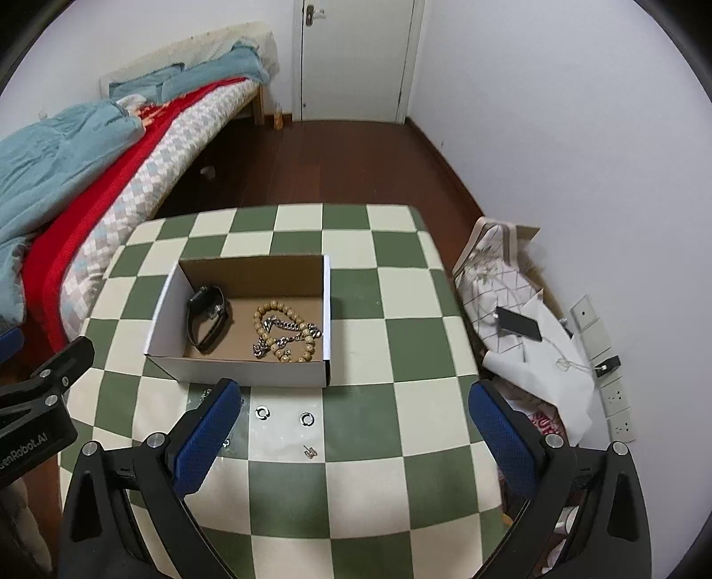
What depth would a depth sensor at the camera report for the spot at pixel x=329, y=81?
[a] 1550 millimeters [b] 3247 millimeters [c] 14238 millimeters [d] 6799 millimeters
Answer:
[a]
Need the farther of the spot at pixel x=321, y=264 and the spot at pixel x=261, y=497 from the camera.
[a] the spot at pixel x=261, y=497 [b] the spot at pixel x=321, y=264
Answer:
[b]
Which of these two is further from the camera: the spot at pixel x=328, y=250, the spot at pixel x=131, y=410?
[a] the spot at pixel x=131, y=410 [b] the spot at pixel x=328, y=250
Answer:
[b]
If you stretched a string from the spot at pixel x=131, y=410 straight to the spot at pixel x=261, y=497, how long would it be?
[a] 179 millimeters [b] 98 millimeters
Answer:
[a]
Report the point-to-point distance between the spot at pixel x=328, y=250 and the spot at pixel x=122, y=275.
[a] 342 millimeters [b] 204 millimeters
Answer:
[a]
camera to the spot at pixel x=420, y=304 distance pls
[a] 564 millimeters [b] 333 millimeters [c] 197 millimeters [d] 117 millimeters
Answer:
[b]
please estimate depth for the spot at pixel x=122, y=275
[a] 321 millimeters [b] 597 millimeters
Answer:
[a]
